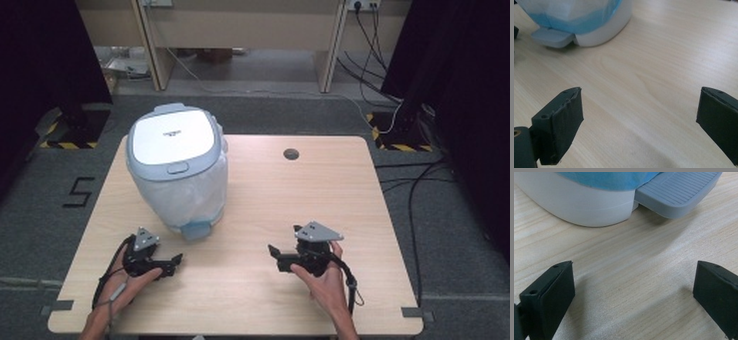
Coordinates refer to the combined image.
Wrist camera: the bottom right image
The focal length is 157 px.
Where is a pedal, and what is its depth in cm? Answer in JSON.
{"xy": [677, 191], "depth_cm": 11.1}
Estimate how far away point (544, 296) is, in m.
0.061
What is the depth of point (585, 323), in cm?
9.7
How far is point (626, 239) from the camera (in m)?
0.130
